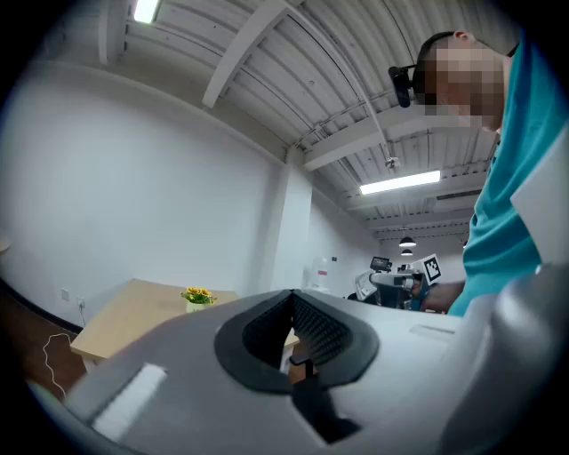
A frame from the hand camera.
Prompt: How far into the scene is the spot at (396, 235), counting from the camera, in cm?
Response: 418.0 cm

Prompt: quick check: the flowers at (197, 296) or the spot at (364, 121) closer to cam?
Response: the flowers at (197, 296)

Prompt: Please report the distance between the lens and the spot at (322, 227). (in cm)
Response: 251.7 cm

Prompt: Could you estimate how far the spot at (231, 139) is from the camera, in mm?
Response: 1397 mm

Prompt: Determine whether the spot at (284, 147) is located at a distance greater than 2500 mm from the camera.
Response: nope

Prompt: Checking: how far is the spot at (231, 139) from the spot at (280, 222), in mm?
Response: 1191 mm

